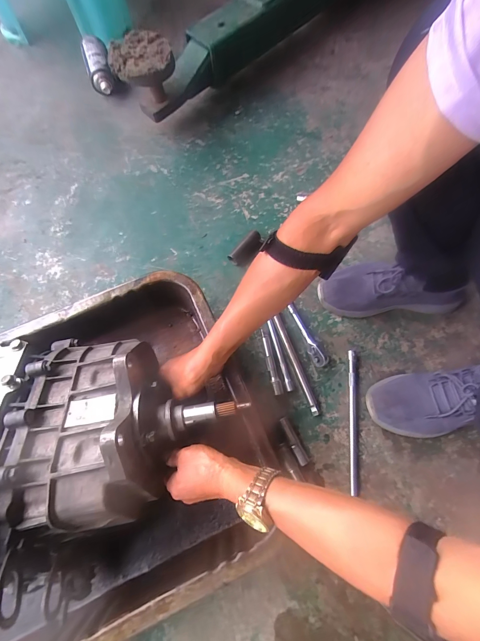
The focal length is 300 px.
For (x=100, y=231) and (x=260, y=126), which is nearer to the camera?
(x=100, y=231)

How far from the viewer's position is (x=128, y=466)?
33.1 centimetres

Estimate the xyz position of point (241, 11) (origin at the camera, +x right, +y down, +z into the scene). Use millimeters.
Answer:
(3, -660, 640)

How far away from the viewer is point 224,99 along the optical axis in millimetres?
766

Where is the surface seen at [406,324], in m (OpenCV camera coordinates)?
(0.322, 0.008, 0.580)

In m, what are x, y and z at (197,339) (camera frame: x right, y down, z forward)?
(-0.084, 0.037, 0.585)

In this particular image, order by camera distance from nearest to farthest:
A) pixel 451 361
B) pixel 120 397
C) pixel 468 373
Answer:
pixel 120 397 → pixel 468 373 → pixel 451 361

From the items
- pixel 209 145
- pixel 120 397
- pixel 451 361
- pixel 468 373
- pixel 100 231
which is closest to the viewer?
pixel 120 397

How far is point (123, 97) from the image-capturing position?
2.461 ft

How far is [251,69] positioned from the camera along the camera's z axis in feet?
2.437

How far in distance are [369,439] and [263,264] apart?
37.2cm

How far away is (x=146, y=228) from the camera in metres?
0.649

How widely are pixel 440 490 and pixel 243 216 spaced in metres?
0.620

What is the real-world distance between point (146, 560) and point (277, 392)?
323 mm

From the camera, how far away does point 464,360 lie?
54.9cm

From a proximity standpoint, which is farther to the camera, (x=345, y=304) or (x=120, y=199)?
(x=120, y=199)

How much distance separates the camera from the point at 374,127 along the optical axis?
9.96 inches

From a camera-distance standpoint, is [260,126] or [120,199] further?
[260,126]

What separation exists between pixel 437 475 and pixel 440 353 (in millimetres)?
210

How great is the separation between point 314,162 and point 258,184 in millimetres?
146

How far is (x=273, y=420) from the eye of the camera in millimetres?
511

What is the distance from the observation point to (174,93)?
0.683m

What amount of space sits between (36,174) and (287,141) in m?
0.592
